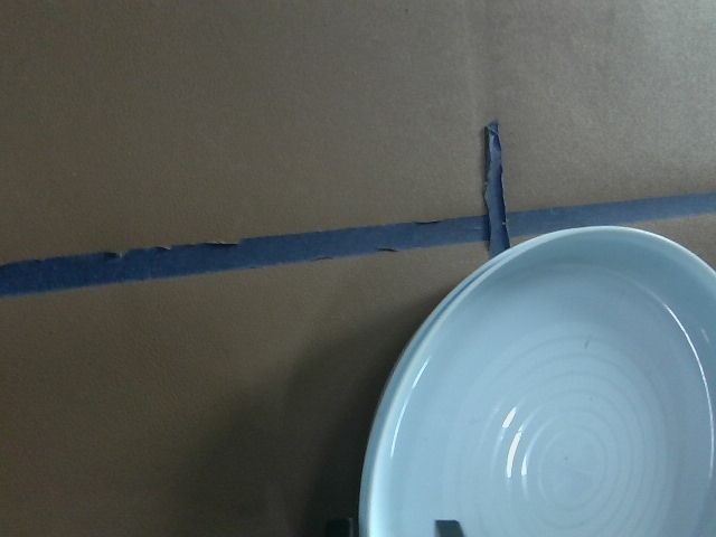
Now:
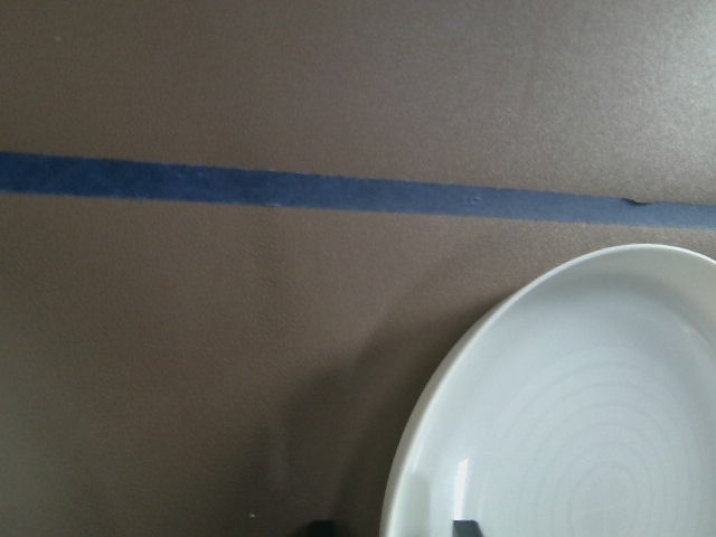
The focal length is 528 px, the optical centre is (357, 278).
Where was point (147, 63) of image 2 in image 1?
out of view
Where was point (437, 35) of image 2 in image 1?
out of view
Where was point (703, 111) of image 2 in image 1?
out of view
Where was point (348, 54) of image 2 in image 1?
out of view
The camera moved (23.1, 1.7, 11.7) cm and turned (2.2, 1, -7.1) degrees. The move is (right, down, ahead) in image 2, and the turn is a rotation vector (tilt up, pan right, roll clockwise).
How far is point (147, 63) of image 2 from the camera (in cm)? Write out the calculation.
Same point in image 1: out of view, so can't triangulate
Estimated depth ≈ 13.5 cm
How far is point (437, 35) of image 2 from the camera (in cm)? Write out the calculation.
Same point in image 1: out of view, so can't triangulate
Estimated depth ≈ 16.4 cm
